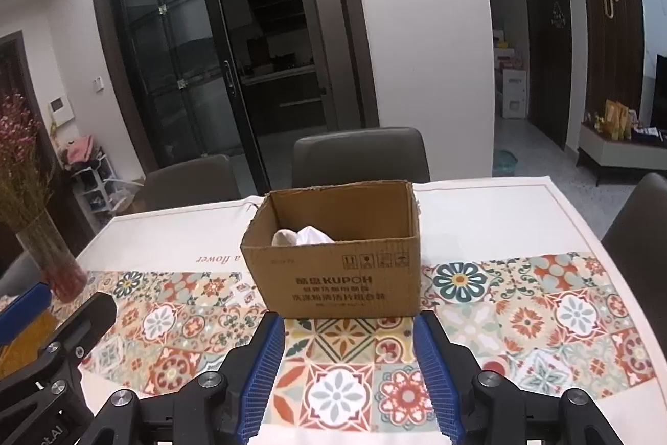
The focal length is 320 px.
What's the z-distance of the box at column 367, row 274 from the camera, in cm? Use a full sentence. The camera sees the box at column 367, row 274 at a depth of 39.8cm.
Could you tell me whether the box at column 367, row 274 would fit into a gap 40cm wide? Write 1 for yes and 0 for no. 1
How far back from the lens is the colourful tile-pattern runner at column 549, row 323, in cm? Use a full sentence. Along the camera's viewing axis, the colourful tile-pattern runner at column 549, row 323 is 38.6cm out.
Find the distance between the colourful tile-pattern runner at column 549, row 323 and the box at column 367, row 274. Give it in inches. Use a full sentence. Taking depth into account, the colourful tile-pattern runner at column 549, row 323 and the box at column 367, row 274 are 11.2in apart.
